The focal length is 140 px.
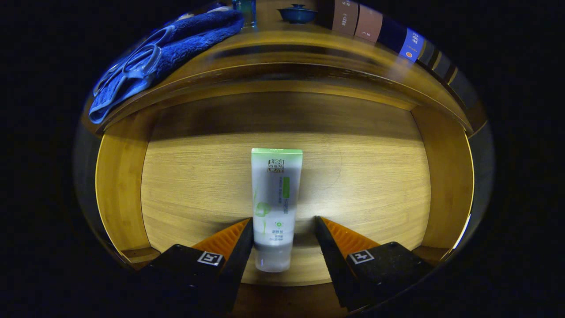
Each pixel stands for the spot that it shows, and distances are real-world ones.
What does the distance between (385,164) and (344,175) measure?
0.065 metres

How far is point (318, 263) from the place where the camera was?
140 millimetres

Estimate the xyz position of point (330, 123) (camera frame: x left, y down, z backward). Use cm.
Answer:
(-5.1, -5.5, -15.3)

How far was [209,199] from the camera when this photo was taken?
14.6 centimetres

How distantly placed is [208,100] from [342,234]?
23.2 cm

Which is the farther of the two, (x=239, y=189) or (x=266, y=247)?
(x=239, y=189)

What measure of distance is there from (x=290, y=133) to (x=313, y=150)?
33 millimetres

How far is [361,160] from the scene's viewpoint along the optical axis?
0.151m

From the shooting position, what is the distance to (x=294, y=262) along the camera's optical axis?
0.141 meters

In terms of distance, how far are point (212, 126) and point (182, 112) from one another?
70 mm

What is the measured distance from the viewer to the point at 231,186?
0.490 ft

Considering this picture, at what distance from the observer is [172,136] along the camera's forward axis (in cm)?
15.2

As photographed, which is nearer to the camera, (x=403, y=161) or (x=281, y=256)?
(x=281, y=256)

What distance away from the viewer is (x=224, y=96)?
0.511 feet

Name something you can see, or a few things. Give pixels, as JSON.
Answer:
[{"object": "wooden drawer", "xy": [123, 176]}, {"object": "glass", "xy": [245, 11]}, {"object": "dark blue lidded bowl", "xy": [296, 14]}, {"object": "wooden countertop", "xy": [304, 48]}, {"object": "blue towel", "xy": [194, 35]}]

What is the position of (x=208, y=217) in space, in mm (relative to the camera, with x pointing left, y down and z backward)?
(92, 72, -143)

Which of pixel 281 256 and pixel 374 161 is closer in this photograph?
pixel 281 256

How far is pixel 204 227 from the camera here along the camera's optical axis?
14.2 centimetres
